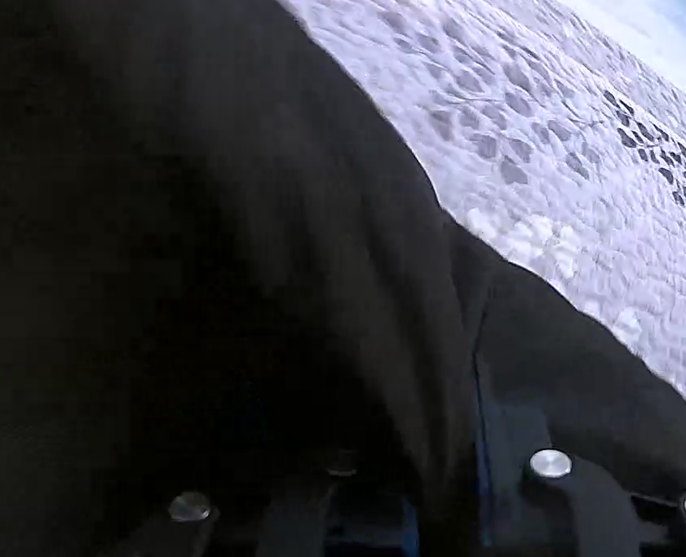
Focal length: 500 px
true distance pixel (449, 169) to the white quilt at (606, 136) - 7.4 inches
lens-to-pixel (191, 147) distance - 4.1 inches
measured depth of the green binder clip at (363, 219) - not in this picture
